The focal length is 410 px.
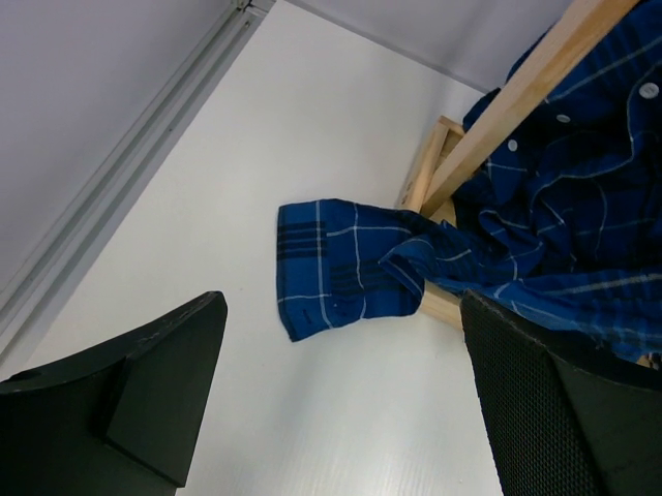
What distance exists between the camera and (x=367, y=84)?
570 mm

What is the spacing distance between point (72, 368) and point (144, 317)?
12.53 inches

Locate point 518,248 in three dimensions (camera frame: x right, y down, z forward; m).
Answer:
(0.201, 0.000, 0.444)

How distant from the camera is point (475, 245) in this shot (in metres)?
0.448

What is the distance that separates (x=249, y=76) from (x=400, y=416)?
443 millimetres

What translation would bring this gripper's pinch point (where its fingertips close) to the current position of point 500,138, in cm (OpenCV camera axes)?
(13.3, -10.9, 18.0)

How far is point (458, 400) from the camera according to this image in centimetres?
40.9

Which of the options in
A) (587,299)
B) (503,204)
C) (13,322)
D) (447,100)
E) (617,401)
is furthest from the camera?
(447,100)

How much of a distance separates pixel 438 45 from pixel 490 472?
0.569 meters

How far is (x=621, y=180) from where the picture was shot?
1.258 ft

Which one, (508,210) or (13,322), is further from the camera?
(508,210)

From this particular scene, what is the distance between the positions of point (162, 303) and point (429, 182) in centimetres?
30.2

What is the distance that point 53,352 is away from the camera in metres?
0.338

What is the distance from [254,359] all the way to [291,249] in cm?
11.6

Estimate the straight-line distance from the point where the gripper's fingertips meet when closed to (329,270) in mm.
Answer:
265

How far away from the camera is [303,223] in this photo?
1.416 feet

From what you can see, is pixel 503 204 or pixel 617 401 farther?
pixel 503 204

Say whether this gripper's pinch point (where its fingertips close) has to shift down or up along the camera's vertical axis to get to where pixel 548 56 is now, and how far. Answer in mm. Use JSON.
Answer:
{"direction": "up", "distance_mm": 149}

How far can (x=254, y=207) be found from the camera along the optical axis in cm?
44.4

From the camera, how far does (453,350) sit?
430 millimetres

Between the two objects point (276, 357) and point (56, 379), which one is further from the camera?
point (276, 357)

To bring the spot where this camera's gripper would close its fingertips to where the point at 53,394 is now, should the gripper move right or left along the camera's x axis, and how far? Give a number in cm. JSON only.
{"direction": "left", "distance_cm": 4.5}

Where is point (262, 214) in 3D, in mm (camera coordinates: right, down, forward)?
(-81, -38, 443)

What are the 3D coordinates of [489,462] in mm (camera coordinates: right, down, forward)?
(150, 209, 391)

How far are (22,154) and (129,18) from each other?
6.64 inches

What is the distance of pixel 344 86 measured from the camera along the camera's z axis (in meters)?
0.557

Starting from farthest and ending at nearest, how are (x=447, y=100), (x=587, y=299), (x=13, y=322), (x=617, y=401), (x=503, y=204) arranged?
(x=447, y=100) > (x=503, y=204) > (x=13, y=322) > (x=587, y=299) > (x=617, y=401)
